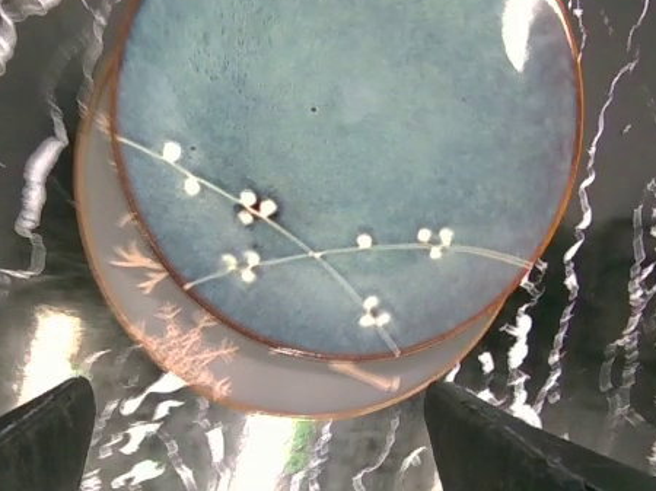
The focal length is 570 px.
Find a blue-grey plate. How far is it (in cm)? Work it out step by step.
Location: (347, 142)
Edges: (118, 163), (575, 163)
Apparent size = 575 − 118 = 457 px
Real size ≈ 20.7 cm
Depth = focal length × real size ÷ apparent size = 570 × 20.7 ÷ 457 = 25.8 cm
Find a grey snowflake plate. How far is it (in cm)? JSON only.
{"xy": [228, 366], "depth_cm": 26.4}
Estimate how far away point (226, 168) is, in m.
0.26
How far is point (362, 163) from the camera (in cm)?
26.9
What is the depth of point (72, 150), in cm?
27.5
